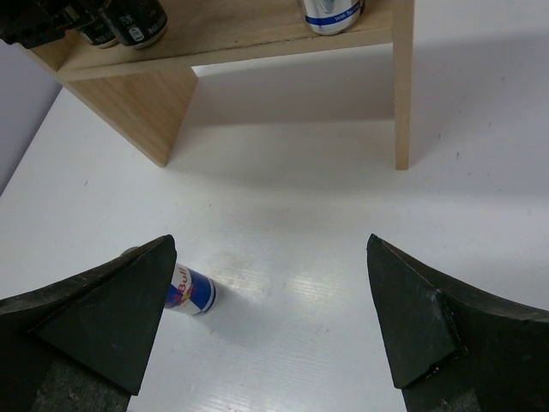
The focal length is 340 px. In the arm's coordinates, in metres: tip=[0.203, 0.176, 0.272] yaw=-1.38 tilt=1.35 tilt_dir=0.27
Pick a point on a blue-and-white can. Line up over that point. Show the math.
Blue-and-white can: pixel (328, 17)
Where the gripper would land: (357, 321)
Error right in the picture ≈ 0.030 m (measured parallel to the ground, though from here the point appears left of the landing spot)
Error up in the picture ≈ 0.192 m
Picture right, in the arm's axes = (cos(yaw), sin(yaw)) = (cos(-1.38), sin(-1.38)) = (0.190, -0.982)
Picture up, in the arm's axes = (-sin(yaw), cos(yaw)) = (0.982, 0.190)
Move = error right × picture right + error up × picture up = 0.030 × (0.190, -0.982) + 0.192 × (0.982, 0.190) = (0.194, 0.007) m
Goal = tip + move = (0.203, 0.176) + (0.194, 0.007) = (0.397, 0.183) m
Distance to move = √(0.194² + 0.007²) = 0.194 m
Already lined up (within 0.02 m)? 0.194 ≥ 0.02, so no
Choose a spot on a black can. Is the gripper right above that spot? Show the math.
Black can: pixel (138, 21)
Where the gripper would land: (357, 321)
Error right in the picture ≈ -0.148 m
Error up in the picture ≈ 0.247 m
Picture right, in the arm's axes = (cos(yaw), sin(yaw)) = (cos(-1.38), sin(-1.38)) = (0.190, -0.982)
Picture up, in the arm's axes = (-sin(yaw), cos(yaw)) = (0.982, 0.190)
Move = error right × picture right + error up × picture up = -0.148 × (0.190, -0.982) + 0.247 × (0.982, 0.190) = (0.214, 0.192) m
Goal = tip + move = (0.203, 0.176) + (0.214, 0.192) = (0.417, 0.368) m
Distance to move = √(0.214² + 0.192²) = 0.288 m
Lined up (within 0.02 m)? 0.288 ≥ 0.02, so no
